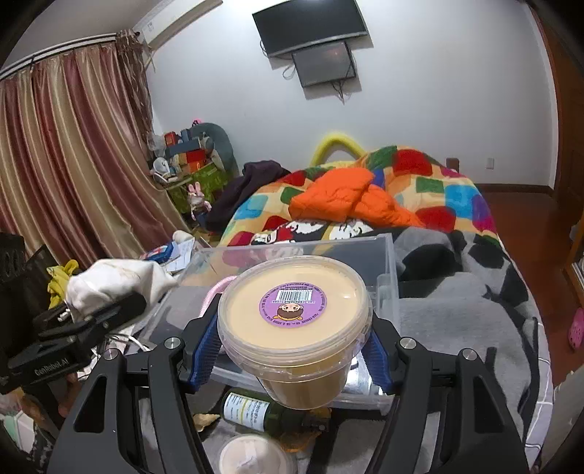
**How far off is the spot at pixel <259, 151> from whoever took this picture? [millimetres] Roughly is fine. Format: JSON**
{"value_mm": 1799}

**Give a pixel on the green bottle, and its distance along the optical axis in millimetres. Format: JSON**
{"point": [263, 412], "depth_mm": 140}

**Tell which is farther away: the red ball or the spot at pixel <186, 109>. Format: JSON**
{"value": null}

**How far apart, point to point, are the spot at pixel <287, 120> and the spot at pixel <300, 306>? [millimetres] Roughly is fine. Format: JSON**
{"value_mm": 1769}

